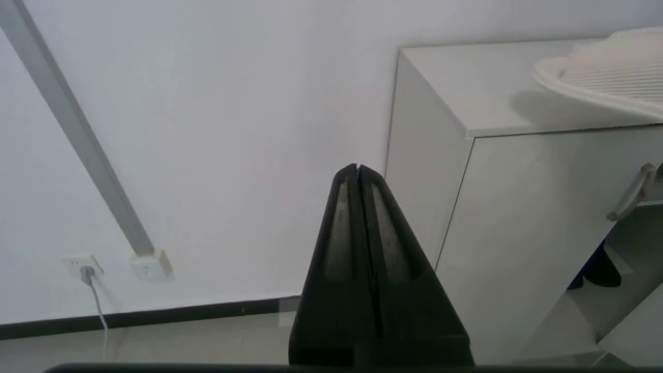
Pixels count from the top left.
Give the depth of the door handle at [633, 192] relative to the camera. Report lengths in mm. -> 422
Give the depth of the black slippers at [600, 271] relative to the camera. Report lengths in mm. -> 703
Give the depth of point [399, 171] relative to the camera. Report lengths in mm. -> 620
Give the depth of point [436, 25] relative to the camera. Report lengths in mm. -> 555
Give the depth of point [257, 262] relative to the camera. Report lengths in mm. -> 883
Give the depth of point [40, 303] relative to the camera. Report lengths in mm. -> 902
